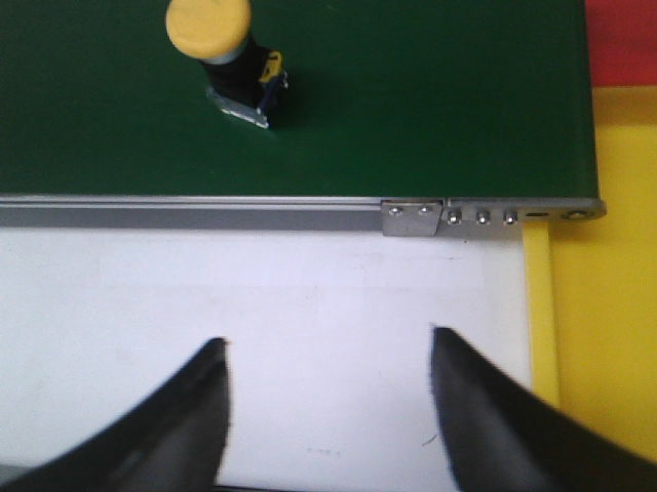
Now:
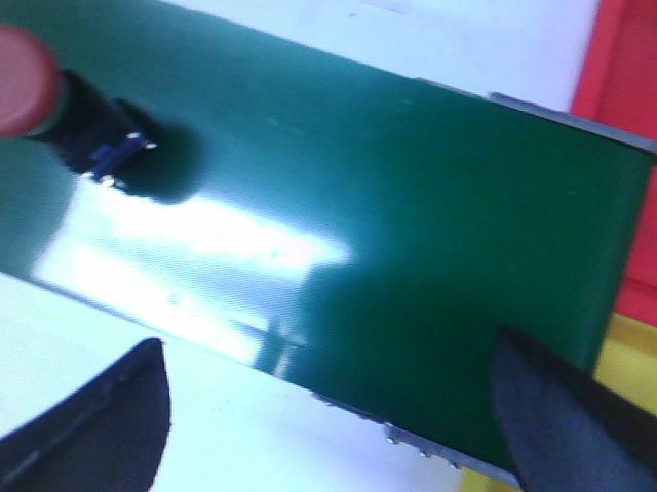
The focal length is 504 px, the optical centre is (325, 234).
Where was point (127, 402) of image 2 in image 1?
on the gripper
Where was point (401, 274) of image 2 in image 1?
[422, 91]
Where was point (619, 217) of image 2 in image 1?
out of view
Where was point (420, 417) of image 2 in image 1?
[475, 185]
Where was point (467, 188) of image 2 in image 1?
[449, 16]
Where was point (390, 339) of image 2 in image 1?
[431, 139]
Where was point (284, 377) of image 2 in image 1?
[359, 194]
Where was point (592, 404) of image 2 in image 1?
on the gripper
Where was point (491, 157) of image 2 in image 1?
out of view
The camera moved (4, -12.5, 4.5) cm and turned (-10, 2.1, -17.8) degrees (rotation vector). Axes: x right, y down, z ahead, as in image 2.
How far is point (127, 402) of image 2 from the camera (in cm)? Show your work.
In image 1: it moves with the camera, so can't triangulate
Estimated depth ≈ 9.2 cm
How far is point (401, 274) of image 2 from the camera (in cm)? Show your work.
In image 1: (422, 91)
Lens distortion: small
Corrected for the turn = (422, 91) rotated by (10, -2.1, 17.8) degrees = (464, 30)
Parallax in y = 30 - 274 = -244 px
Pixels from centre = 30 - 234 = -204 px
Depth = (focal length · move down - pixels from centre · move ahead) / parallax = (504 · (-12.5) - (-204) · 4.5) / (-244) = (-6300 - (-918)) / (-244) = -5382 / (-244) = 22.1 cm
